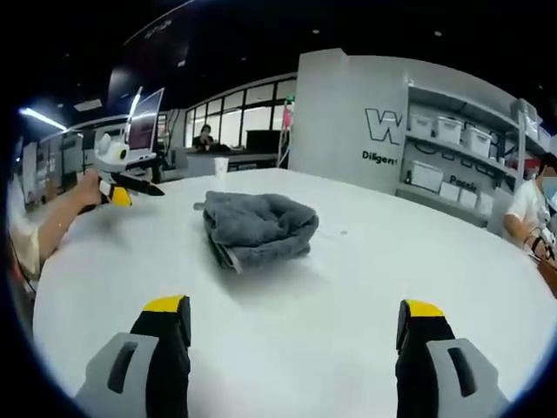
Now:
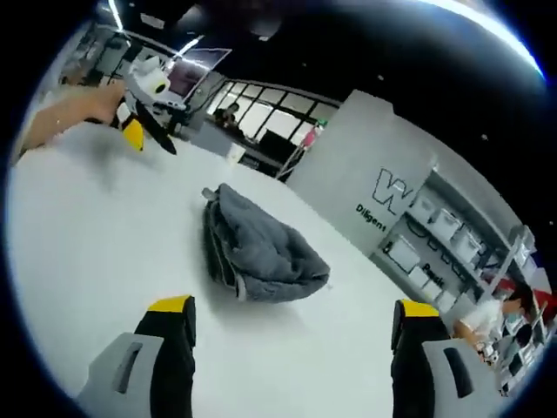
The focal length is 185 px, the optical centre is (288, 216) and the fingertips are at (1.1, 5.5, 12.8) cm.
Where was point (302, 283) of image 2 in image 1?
[294, 235]
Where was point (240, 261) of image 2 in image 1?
[222, 237]
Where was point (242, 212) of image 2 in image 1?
[224, 203]
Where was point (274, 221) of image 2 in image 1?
[253, 196]
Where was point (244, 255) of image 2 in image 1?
[223, 231]
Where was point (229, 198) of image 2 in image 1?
[213, 199]
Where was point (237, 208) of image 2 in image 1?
[219, 203]
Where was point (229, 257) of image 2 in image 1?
[217, 240]
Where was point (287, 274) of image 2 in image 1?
[276, 232]
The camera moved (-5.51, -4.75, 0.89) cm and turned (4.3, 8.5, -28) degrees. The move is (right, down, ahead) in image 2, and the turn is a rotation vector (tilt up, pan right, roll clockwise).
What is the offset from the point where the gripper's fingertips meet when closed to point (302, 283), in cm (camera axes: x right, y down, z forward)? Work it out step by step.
Same point in image 1: (294, 235)
Lens distortion: small
Without the rotation = (294, 235) rotated by (-4.3, -8.5, 28) degrees = (254, 243)
Disparity in x = 254 − 302 = -48 px
Pixels from centre = 254 − 288 = -34 px
Depth = (focal length × move right − pixels from centre × move ahead) ÷ disparity = (185 × (-5.51) − (-34) × 0.89) ÷ (-48) = (-1019.35 − (-30.26)) ÷ (-48) = -989.09 ÷ (-48) = 20.6 cm
Right of the camera ≈ 1.6 cm
Down from the camera ≈ 7.8 cm
From the fingertips = (right, down, depth) − fingertips = (1.6, 7.8, 20.6) − (1.1, 5.5, 12.8) = (0.5, 2.3, 7.8) cm
Is that point where the fingertips would close? no
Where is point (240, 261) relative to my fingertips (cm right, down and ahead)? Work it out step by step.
Same point in image 1: (222, 237)
Lens distortion: small
Without the rotation = (222, 237) rotated by (-4.3, -8.5, 28) degrees = (184, 210)
Disparity in x = 184 − 240 = -56 px
Pixels from centre = 184 − 288 = -104 px
Depth = (focal length × move right − pixels from centre × move ahead) ÷ disparity = (185 × (-5.51) − (-104) × 0.89) ÷ (-56) = (-1019.35 − (-92.56)) ÷ (-56) = -926.79 ÷ (-56) = 16.5 cm
Right of the camera ≈ -4.6 cm
Down from the camera ≈ 4.2 cm
From the fingertips = (right, down, depth) − fingertips = (-4.6, 4.2, 16.5) − (1.1, 5.5, 12.8) = (-5.7, -1.3, 3.7) cm
Is that point where the fingertips would close? no
